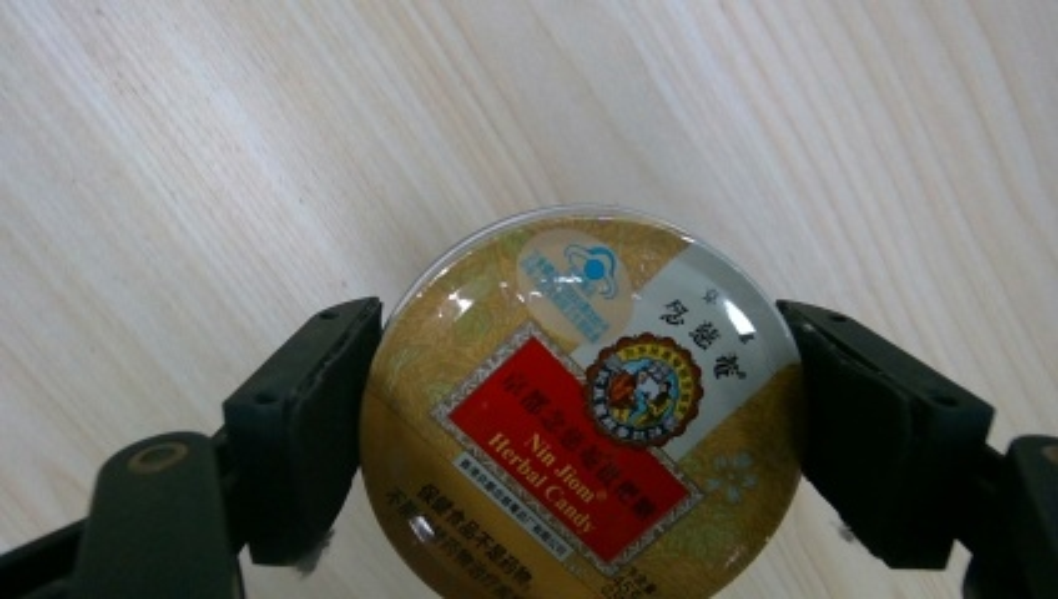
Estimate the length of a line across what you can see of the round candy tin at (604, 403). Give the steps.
True span ≈ 5.9 cm
Edge pixels: (365, 403), (799, 403)
Span in pixels = 799 - 365 = 434 px
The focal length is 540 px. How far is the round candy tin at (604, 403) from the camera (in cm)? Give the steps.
Distance = focal length · true span / span in pixels = 540 · 5.9 / 434 = 7.3 cm
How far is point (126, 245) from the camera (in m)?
0.144
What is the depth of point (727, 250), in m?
0.165
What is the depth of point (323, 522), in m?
0.069
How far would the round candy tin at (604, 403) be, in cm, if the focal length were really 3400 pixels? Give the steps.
Distance = focal length · true span / span in pixels = 3400 · 5.9 / 434 = 46.2 cm
